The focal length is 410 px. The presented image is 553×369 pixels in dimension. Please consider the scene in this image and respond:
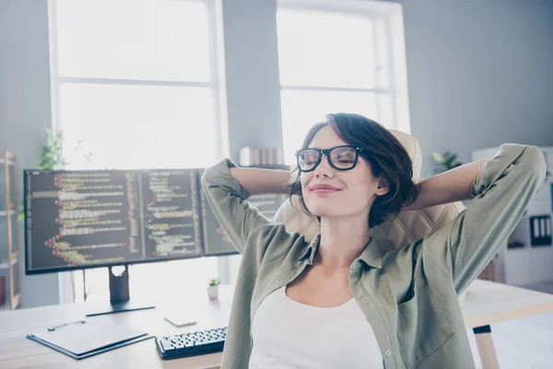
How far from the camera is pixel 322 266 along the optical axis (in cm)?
118

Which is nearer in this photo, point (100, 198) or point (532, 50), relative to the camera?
point (100, 198)

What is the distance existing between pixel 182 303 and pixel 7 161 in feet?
7.15

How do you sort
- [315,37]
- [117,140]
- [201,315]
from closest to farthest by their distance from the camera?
[201,315] < [117,140] < [315,37]

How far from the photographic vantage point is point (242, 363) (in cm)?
112

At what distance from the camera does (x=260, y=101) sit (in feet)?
12.6

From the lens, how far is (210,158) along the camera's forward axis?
399 cm

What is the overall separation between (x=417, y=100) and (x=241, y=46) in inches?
78.2

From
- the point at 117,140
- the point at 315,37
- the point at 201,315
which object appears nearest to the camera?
the point at 201,315

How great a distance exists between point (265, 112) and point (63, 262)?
105 inches

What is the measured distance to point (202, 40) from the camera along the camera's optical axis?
4.00 m

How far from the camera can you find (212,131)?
3992 mm

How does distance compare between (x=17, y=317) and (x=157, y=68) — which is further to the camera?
(x=157, y=68)

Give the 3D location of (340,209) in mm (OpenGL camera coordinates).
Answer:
(171, -68, -1088)

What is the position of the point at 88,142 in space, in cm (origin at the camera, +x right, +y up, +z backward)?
(-162, 36, -353)

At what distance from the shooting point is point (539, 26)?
498 cm

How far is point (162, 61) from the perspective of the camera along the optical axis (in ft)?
12.7

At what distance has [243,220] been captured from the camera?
53.0 inches

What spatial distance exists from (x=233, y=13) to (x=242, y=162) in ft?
4.62

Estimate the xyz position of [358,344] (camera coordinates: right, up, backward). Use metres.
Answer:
(0.19, -0.37, -0.96)

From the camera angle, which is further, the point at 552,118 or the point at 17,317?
the point at 552,118

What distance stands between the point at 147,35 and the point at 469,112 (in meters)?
3.55

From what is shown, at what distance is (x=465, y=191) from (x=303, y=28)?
369 centimetres
